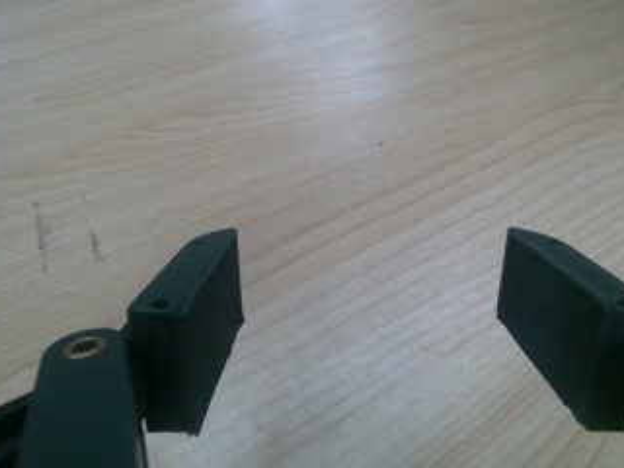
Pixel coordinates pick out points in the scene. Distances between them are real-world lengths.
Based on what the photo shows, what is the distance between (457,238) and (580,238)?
0.057 m

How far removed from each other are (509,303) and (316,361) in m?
0.079

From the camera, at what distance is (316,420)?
0.146 meters

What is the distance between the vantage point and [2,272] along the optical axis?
182 millimetres

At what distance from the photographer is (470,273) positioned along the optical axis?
17.7 cm

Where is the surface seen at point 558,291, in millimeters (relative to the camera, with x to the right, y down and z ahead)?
(48, 11, 80)

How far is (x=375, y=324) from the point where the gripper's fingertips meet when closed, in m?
0.060

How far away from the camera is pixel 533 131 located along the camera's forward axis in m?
0.227

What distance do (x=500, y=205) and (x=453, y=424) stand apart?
104 millimetres

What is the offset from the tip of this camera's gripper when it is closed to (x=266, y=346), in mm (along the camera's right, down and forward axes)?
(-31, 35, 48)

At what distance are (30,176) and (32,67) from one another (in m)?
0.097

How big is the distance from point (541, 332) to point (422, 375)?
0.246ft

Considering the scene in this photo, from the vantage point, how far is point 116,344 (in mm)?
69

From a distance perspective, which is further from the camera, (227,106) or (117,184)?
(227,106)

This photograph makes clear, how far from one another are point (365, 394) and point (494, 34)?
10.13 inches

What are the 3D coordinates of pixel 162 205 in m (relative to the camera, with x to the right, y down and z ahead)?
(-0.070, -0.013, 0.202)

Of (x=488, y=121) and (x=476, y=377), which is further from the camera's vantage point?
(x=488, y=121)

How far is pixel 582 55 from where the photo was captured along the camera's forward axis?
0.879 ft

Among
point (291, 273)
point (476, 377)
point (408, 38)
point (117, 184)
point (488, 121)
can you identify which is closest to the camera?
point (476, 377)

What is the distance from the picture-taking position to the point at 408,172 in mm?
211

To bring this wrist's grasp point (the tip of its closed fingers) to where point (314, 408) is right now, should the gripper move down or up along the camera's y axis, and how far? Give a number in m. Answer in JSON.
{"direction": "down", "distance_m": 0.054}

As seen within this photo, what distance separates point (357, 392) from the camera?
0.150 m

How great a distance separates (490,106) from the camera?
240 mm

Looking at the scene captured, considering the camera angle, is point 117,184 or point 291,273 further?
point 117,184

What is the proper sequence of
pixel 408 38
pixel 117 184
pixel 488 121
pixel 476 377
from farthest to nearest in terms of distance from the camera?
pixel 408 38 → pixel 488 121 → pixel 117 184 → pixel 476 377

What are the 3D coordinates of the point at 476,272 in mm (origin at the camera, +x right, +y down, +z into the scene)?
(70, 16, 178)

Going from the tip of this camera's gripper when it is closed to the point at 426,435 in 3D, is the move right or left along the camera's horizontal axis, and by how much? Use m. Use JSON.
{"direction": "right", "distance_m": 0.025}
